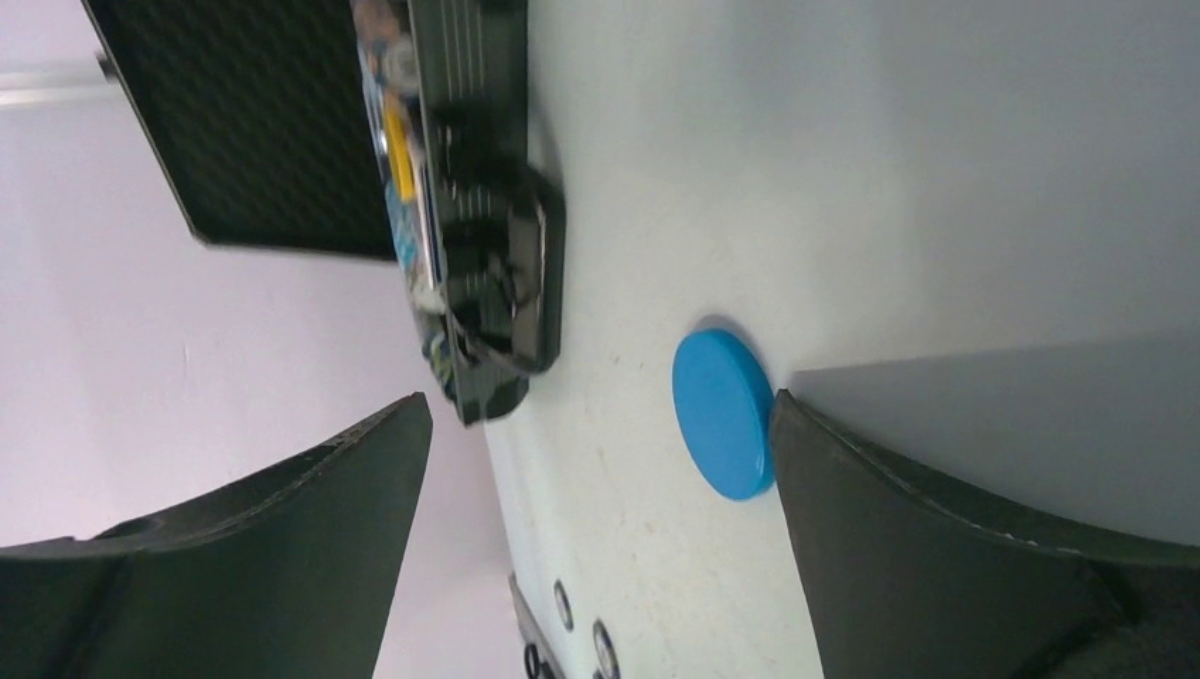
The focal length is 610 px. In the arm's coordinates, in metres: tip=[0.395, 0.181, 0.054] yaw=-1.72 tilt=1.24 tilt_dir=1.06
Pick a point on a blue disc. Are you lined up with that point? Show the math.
Blue disc: pixel (718, 381)
Spot straight below the gripper: (731, 379)
Gap right in the picture ≈ -0.005 m
Gap up in the picture ≈ -0.004 m
Picture right, in the arm's axes = (cos(yaw), sin(yaw)) = (cos(-1.72), sin(-1.72)) = (-0.149, -0.989)
Picture up, in the arm's axes = (-sin(yaw), cos(yaw)) = (0.989, -0.149)
Move = gap right × picture right + gap up × picture up = -0.005 × (-0.149, -0.989) + (-0.004) × (0.989, -0.149) = (-0.003, 0.006) m
Target = tip + move = (0.395, 0.181) + (-0.003, 0.006) = (0.392, 0.187) m
Distance to move = √((-0.003)² + 0.006²) = 0.007 m
Lined up (within 0.02 m)? 0.007 < 0.02, so yes
